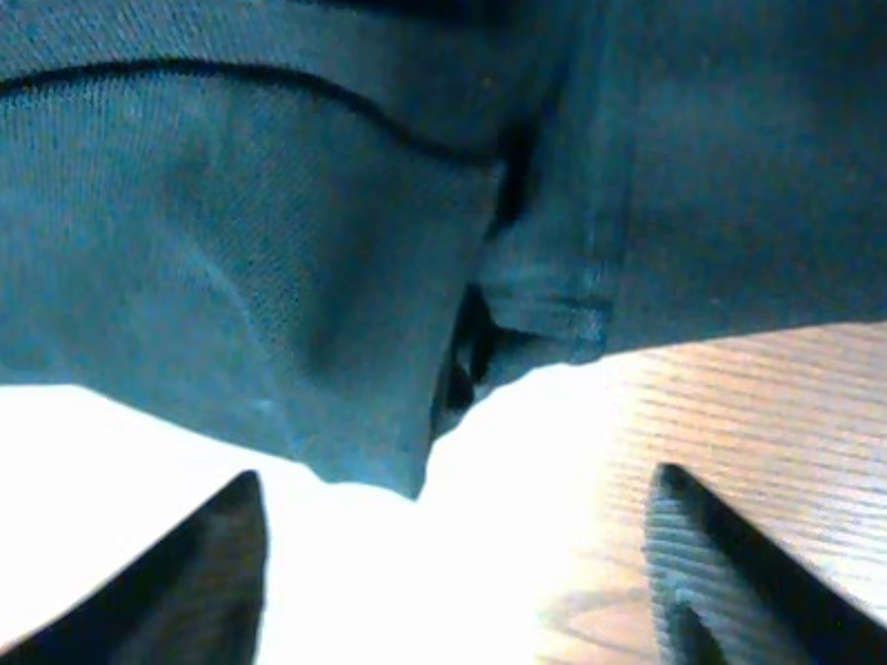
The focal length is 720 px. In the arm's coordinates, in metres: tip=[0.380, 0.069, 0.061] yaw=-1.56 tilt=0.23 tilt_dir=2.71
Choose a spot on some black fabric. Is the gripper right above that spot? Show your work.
Black fabric: at (103, 150)
Spot straight below the gripper: (487, 258)
Gap right in the picture ≈ -0.069 m
Gap up in the picture ≈ 0.024 m
Picture right, in the arm's axes = (cos(yaw), sin(yaw)) = (cos(-1.56), sin(-1.56)) = (0.011, -1.000)
Picture up, in the arm's axes = (-sin(yaw), cos(yaw)) = (1.000, 0.011)
Move = gap right × picture right + gap up × picture up = -0.069 × (0.011, -1.000) + 0.024 × (1.000, 0.011) = (0.023, 0.069) m
Target = tip + move = (0.380, 0.069) + (0.023, 0.069) = (0.403, 0.138) m
Length of the move = √(0.023² + 0.069²) = 0.073 m
Lined up (within 0.02 m)? 0.073 ≥ 0.02, so no
